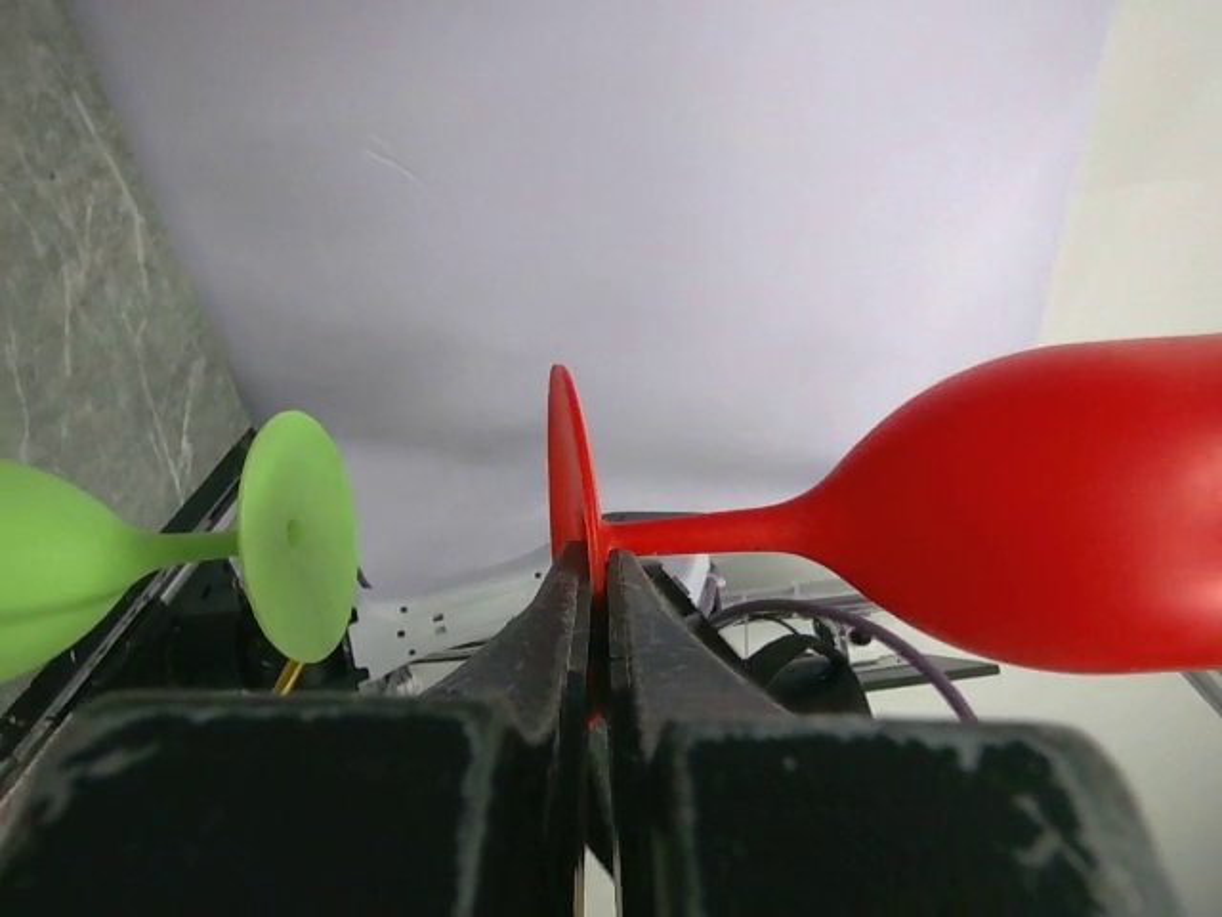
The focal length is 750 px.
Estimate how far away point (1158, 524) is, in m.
0.141
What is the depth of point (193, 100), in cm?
64.3
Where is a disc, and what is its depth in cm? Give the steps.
Location: (294, 491)
Edge pixels: (291, 411), (304, 661)
Span in the image = √((304 - 291)² + (661 - 411)²) = 250 px
Physical span ≈ 7.4 cm
Depth = focal length × physical span / span in the image = 750 × 7.4 / 250 = 22.2 cm
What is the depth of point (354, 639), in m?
0.553
